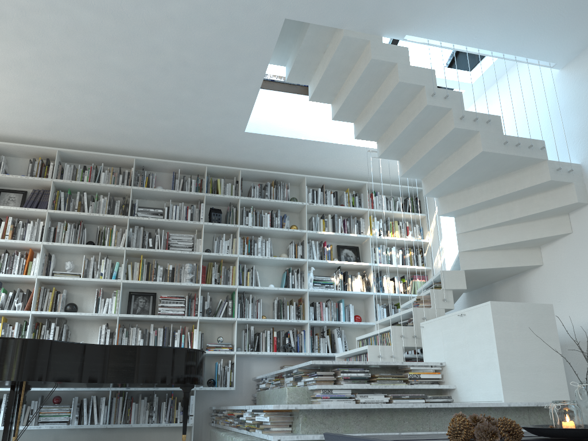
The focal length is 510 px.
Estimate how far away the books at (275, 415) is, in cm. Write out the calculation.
Edge pixels: (260, 415), (291, 415)
Real size ≈ 19.5 cm
Size in the image = 291 − 260 = 31 px
Distance = focal length × real size ÷ size in the image = 510 × 19.5 ÷ 31 = 320.8 cm
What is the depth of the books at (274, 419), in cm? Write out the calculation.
Edge pixels: (255, 418), (292, 420)
Real size ≈ 23.6 cm
Size in the image = √((292 − 255)² + (420 − 418)²) = 37 px
Distance = focal length × real size ÷ size in the image = 510 × 23.6 ÷ 37 = 325.3 cm
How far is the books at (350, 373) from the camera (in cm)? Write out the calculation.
Edge pixels: (334, 373), (369, 372)
Real size ≈ 27.4 cm
Size in the image = √((369 − 334)² + (373 − 372)²) = 35 px
Distance = focal length × real size ÷ size in the image = 510 × 27.4 ÷ 35 = 399.3 cm
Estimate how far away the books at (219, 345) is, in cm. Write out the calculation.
Edge pixels: (206, 345), (232, 345)
Real size ≈ 29.7 cm
Size in the image = 232 − 206 = 26 px
Distance = focal length × real size ÷ size in the image = 510 × 29.7 ÷ 26 = 582.6 cm
